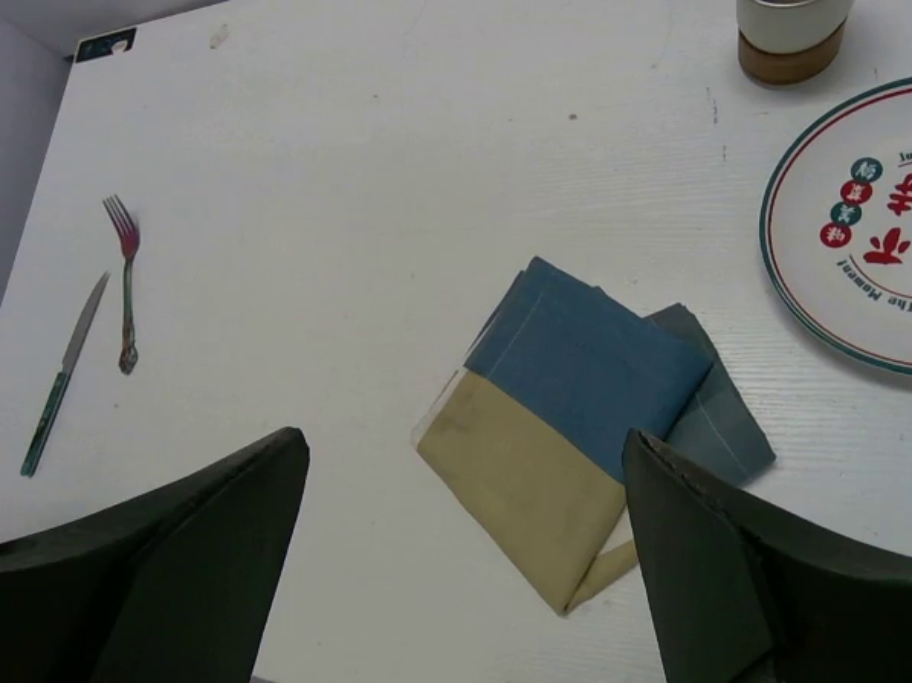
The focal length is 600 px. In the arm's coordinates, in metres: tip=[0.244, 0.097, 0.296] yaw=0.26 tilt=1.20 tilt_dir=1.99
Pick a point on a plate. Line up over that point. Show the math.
Plate: at (871, 197)
Spot straight below the gripper: (639, 512)
Error right in the picture ≈ 0.166 m
Error up in the picture ≈ 0.199 m
Picture right, in the arm's axes = (cos(yaw), sin(yaw)) = (cos(0.26), sin(0.26)) = (0.966, 0.257)
Picture up, in the arm's axes = (-sin(yaw), cos(yaw)) = (-0.257, 0.966)
Move = error right * picture right + error up * picture up = 0.166 * (0.966, 0.257) + 0.199 * (-0.257, 0.966) = (0.109, 0.235) m
New position = tip + move = (0.244, 0.097) + (0.109, 0.235) = (0.353, 0.332) m
Length of the move = sqrt(0.109^2 + 0.235^2) = 0.259 m
Lined up before the move (within 0.02 m)? 0.259 >= 0.02, so no
